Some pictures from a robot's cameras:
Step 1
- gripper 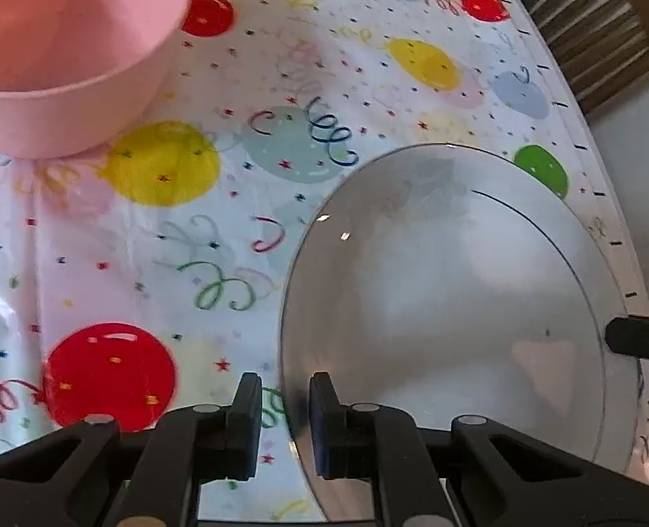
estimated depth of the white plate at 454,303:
21.5 cm
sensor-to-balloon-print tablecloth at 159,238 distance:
18.6 cm
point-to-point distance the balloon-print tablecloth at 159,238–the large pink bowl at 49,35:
12.2 cm
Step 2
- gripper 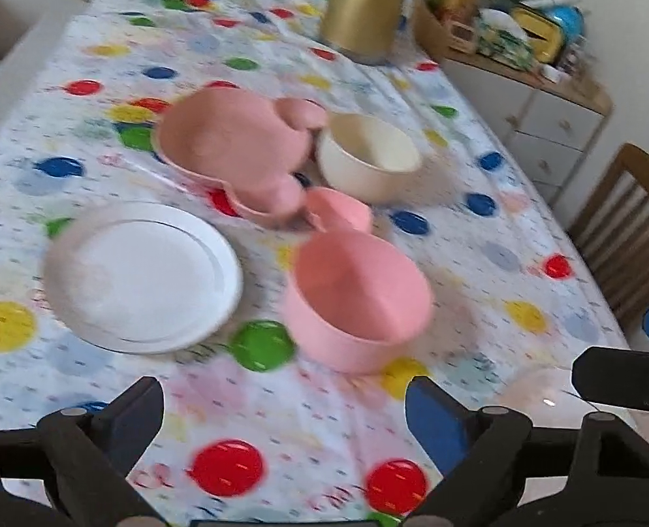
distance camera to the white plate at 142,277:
37.0 cm
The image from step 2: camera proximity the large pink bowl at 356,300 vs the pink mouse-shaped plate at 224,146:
The large pink bowl
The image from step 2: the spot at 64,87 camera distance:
52.9 cm
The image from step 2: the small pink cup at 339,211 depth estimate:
49.5 cm
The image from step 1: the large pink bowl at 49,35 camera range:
19.2 cm
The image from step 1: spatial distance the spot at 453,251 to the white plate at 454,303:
2.4 cm
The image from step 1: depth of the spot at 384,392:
19.0 cm
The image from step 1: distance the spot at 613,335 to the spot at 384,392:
13.0 cm
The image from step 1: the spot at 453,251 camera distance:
21.7 cm
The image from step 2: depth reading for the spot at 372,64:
85.0 cm
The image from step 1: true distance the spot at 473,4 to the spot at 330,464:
36.5 cm
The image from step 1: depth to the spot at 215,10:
23.7 cm
